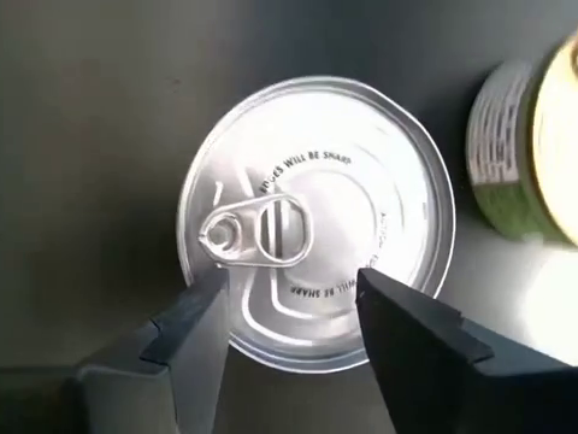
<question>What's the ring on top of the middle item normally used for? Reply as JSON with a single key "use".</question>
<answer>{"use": "pulling the lid open"}</answer>
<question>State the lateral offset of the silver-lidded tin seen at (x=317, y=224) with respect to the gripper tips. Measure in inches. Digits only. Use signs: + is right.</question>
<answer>0.2</answer>
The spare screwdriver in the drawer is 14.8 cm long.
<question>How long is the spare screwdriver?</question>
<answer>14.8 cm</answer>
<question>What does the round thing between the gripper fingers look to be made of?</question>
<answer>Shiny metal</answer>
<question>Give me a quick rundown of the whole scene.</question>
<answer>A can with a silver ring-pull lid is seen from above on a dark surface, with two dark gripper fingers reaching in from the bottom. Another can with a green and white label is partly cut off at the right edge. There's a bright glare on the surface at the lower right.</answer>
